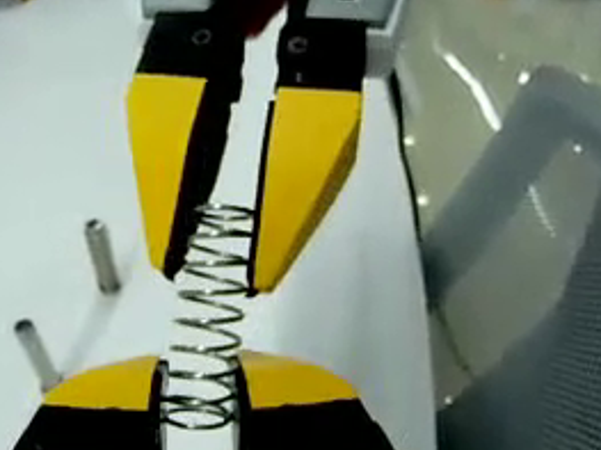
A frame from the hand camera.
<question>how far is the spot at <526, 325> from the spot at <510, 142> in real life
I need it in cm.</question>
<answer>Approx. 12.2 cm</answer>
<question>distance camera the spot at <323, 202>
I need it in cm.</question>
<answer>Approx. 11.4 cm</answer>
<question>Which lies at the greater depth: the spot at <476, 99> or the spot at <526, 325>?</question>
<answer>The spot at <476, 99></answer>
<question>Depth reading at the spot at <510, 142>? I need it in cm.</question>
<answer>Approx. 30.9 cm</answer>
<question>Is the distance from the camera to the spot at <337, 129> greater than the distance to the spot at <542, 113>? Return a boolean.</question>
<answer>False</answer>
